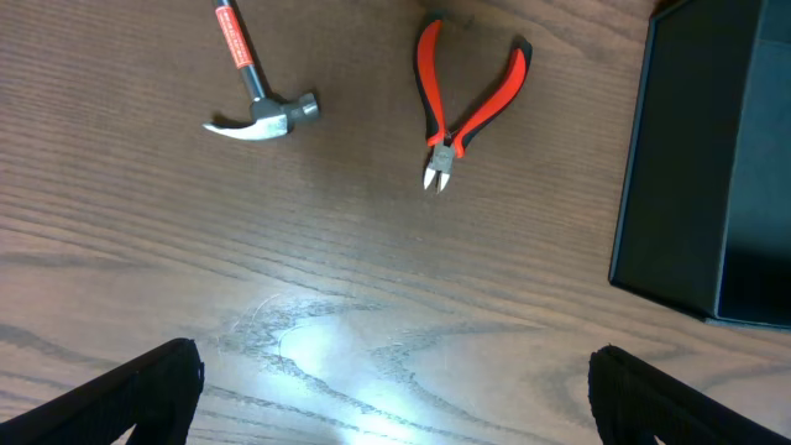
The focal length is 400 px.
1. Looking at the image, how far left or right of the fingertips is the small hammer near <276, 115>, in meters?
left 0.07 meters
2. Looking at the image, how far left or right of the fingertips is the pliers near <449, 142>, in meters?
right 0.03 meters
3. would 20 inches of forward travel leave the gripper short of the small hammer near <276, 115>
no
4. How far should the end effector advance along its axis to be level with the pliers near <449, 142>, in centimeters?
17 centimeters
